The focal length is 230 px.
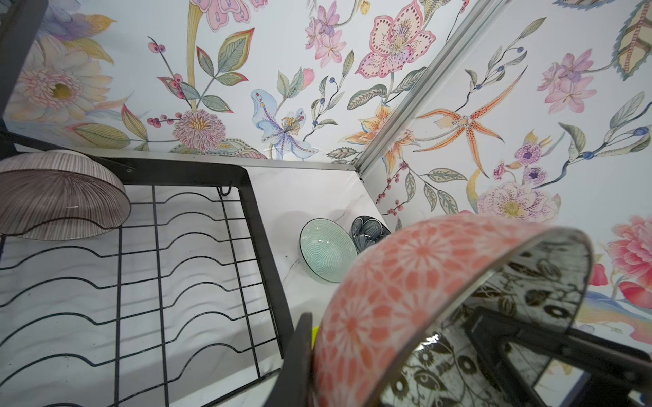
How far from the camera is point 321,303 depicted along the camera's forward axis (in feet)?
1.273

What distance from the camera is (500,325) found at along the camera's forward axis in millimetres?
106

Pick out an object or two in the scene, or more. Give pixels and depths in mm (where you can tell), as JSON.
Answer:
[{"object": "bowl", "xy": [406, 299]}, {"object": "walls", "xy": [268, 59], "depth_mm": 403}]

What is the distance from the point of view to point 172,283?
11.09 inches

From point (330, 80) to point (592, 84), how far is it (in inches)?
17.45

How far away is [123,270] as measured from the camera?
26.6 cm

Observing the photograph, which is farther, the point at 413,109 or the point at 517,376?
the point at 413,109

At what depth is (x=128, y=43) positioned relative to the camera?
0.311 meters

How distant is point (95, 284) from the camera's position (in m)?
0.246

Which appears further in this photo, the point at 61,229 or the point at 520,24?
the point at 520,24

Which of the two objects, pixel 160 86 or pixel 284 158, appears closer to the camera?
pixel 160 86

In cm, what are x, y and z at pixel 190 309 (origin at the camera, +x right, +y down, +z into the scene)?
(-16.0, 12.5, 27.6)

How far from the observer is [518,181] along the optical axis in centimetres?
45.1

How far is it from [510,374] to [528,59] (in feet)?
1.820

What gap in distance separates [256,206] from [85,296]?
0.670 ft

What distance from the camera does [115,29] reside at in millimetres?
295

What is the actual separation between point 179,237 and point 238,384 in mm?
190

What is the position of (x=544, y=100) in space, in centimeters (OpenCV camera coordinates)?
(40.6, -16.8, 41.9)
